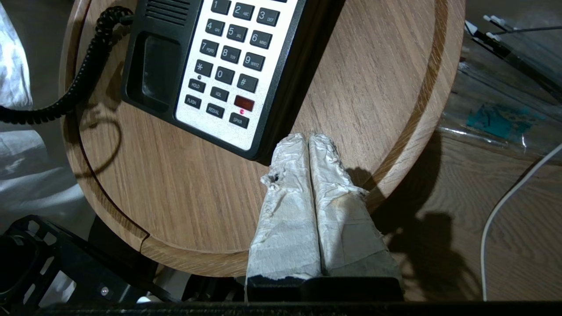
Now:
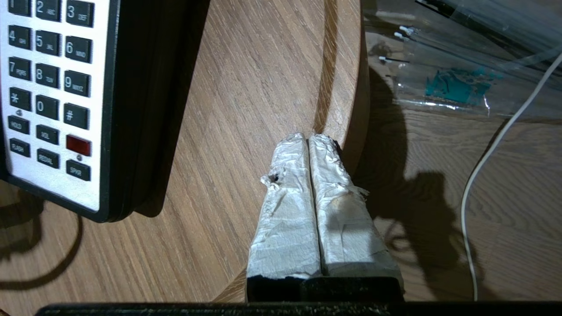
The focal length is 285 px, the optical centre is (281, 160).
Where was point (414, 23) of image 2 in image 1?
[467, 57]
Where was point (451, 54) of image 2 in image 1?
[497, 88]
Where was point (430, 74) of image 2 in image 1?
[475, 107]
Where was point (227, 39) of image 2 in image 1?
[355, 43]
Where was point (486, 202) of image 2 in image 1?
[508, 233]
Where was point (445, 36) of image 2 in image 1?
[495, 71]
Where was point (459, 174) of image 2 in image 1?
[486, 201]
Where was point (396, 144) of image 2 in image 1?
[429, 163]
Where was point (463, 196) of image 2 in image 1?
[486, 223]
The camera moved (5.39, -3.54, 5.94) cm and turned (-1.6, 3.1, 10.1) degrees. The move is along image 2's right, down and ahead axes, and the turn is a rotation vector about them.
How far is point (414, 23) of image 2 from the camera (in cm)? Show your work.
Same point in image 1: (467, 57)
Lens distortion: small
Without the rotation = (467, 57) rotated by (1.6, -3.1, -10.1) degrees = (427, 22)
Disparity in x = 427 − 414 = 13 px
Pixels from centre = 427 − 281 = 146 px
Depth = (focal length × move right − pixels from centre × move ahead) / disparity = (285 × 5.39 − 146 × 5.94) / 13 = (1536.15 − 867.24) / 13 = 668.91 / 13 = 51.5 cm
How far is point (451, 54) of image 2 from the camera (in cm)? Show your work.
Same point in image 1: (497, 88)
Lens distortion: small
Without the rotation = (497, 88) rotated by (1.6, -3.1, -10.1) degrees = (460, 48)
Disparity in x = 460 − 451 = 9 px, too small to triangulate
Depth by eye ≈ 49.9 cm
